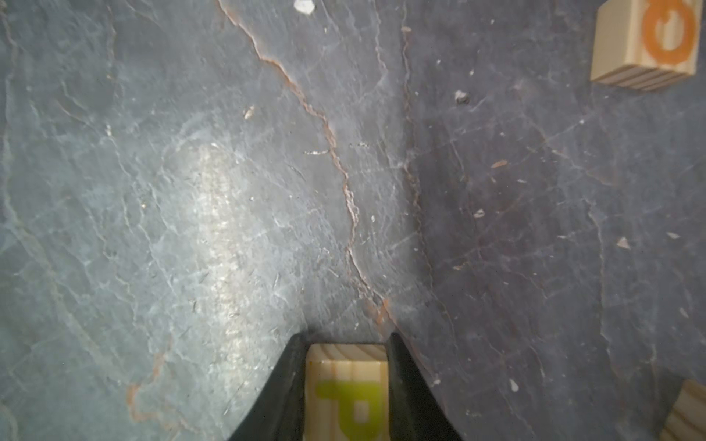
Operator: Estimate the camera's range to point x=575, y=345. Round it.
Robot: 4 in
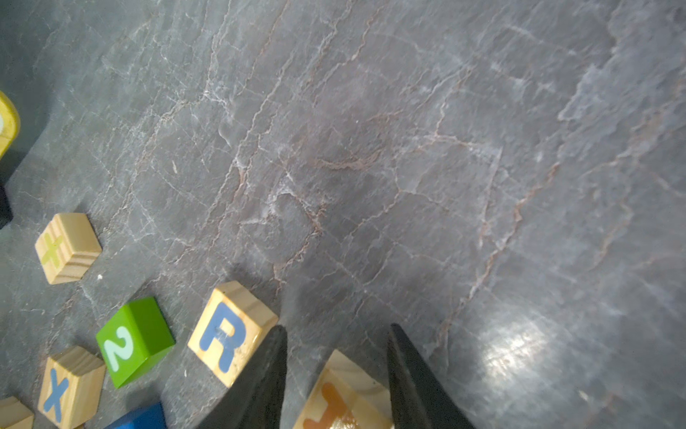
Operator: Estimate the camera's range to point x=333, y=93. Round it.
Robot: 4 in
